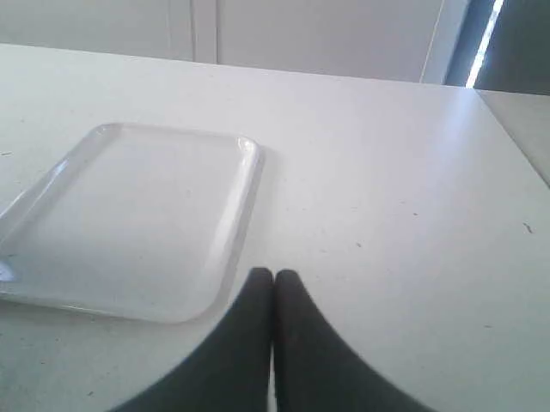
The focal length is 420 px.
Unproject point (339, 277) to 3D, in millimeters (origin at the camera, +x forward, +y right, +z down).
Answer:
(337, 52, 71)

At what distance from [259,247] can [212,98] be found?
0.32m

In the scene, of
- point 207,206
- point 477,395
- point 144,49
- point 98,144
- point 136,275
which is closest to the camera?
point 477,395

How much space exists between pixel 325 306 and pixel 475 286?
0.12 metres

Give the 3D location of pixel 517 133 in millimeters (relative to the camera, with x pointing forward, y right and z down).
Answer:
(548, 312, -71)

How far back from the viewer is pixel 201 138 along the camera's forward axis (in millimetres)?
517

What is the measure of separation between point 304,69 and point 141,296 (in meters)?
0.56

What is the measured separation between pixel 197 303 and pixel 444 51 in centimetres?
62.7

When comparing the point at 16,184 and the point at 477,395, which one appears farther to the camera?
the point at 16,184

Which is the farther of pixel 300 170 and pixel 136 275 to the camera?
pixel 300 170

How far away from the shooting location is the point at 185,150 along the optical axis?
1.610 feet

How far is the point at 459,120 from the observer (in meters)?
0.57

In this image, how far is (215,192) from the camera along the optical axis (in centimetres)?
42.5

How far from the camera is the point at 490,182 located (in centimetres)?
45.2

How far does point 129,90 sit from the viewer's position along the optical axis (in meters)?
0.62

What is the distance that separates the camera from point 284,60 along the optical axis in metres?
0.76

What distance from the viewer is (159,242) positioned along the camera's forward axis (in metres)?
0.36

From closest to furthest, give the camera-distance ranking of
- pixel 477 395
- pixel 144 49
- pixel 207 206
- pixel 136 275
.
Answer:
pixel 477 395 < pixel 136 275 < pixel 207 206 < pixel 144 49

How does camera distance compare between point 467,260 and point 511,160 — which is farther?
point 511,160

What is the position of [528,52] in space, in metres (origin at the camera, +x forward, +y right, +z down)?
(0.674, 0.400, -0.214)

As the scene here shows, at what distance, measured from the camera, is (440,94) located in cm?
64.7

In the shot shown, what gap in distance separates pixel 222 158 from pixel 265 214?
0.11 m

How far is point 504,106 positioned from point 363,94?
0.20 metres
